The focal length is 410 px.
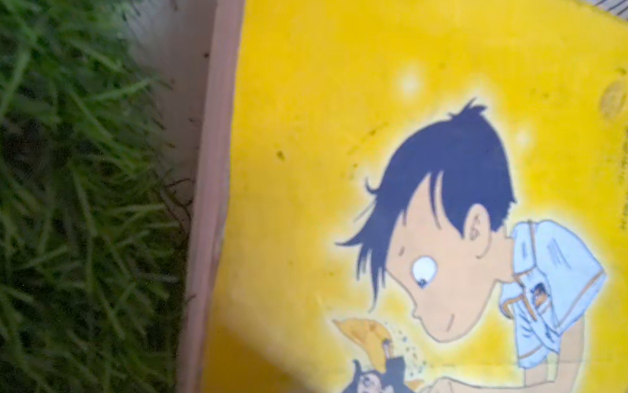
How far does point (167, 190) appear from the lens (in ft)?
0.32

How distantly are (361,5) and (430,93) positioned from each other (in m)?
0.02

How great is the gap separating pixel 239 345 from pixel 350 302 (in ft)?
0.09

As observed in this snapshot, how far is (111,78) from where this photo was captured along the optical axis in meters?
0.09

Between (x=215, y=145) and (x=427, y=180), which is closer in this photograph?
(x=215, y=145)

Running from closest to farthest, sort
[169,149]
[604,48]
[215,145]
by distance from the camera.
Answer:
1. [215,145]
2. [169,149]
3. [604,48]

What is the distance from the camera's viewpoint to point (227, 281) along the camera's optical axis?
7.5 cm

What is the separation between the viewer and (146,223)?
94 mm

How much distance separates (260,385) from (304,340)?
0.040 feet

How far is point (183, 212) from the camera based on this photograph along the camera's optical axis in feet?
0.33

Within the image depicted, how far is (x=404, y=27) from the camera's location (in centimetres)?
9.3

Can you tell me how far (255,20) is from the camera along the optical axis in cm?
7.6

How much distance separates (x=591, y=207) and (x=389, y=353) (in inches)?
2.87

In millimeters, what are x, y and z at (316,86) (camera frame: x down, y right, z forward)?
(-20, 0, 84)

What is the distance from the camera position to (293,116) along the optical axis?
82mm

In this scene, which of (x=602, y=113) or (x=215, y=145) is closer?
(x=215, y=145)

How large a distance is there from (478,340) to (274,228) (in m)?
0.06

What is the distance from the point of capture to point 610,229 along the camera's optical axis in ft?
0.43

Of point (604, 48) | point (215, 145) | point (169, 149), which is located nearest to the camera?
point (215, 145)

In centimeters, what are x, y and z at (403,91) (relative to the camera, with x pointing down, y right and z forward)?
(-2.1, 1.8, 9.4)

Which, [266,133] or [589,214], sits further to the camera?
[589,214]

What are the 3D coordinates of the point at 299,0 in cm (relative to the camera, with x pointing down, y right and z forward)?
(-3.5, -0.3, 8.1)

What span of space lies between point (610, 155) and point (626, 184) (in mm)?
11
